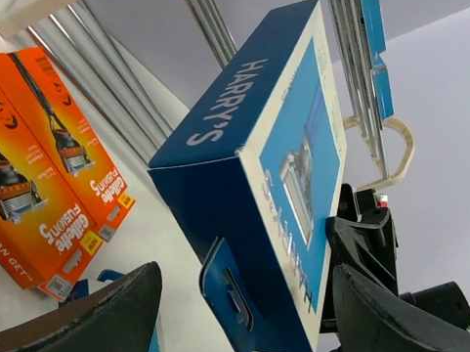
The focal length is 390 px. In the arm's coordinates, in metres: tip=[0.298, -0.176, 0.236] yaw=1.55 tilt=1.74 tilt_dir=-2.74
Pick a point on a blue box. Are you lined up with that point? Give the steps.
Blue box: pixel (246, 173)
Spot straight below the gripper: (248, 270)
Gap right in the picture ≈ -0.040 m
Gap up in the picture ≈ -0.015 m, after correcting for the viewing angle (in raw pixels, the point is above the landing spot)
Picture right, in the arm's axes = (cos(yaw), sin(yaw)) = (cos(1.55), sin(1.55)) = (0.021, 1.000)
Picture up, in the arm's axes = (-sin(yaw), cos(yaw)) = (-1.000, 0.021)
Move = gap right · picture right + gap up · picture up = -0.040 · (0.021, 1.000) + (-0.015) · (-1.000, 0.021) = (0.014, -0.040) m
Goal = tip + move = (0.298, -0.176) + (0.014, -0.040) = (0.312, -0.216) m
Distance to move = √(0.014² + (-0.040)²) = 0.042 m
Lined up (within 0.02 m)? 0.042 ≥ 0.02, so no
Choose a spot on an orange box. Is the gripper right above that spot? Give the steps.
Orange box: pixel (24, 74)
Spot straight below the gripper: (248, 270)
Gap right in the picture ≈ -0.142 m
Gap up in the picture ≈ 0.257 m
Picture right, in the arm's axes = (cos(yaw), sin(yaw)) = (cos(1.55), sin(1.55)) = (0.021, 1.000)
Picture up, in the arm's axes = (-sin(yaw), cos(yaw)) = (-1.000, 0.021)
Move = gap right · picture right + gap up · picture up = -0.142 · (0.021, 1.000) + 0.257 · (-1.000, 0.021) = (-0.260, -0.137) m
Goal = tip + move = (0.298, -0.176) + (-0.260, -0.137) = (0.038, -0.313) m
Distance to move = √((-0.260)² + (-0.137)²) = 0.294 m
Lined up (within 0.02 m)? 0.294 ≥ 0.02, so no
